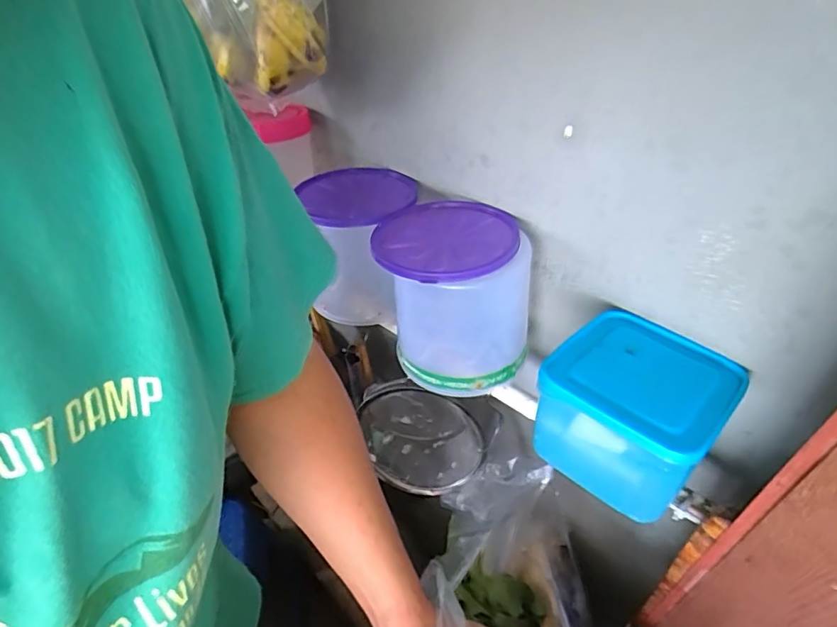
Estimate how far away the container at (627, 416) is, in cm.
43.6
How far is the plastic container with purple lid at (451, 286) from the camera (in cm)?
54.2
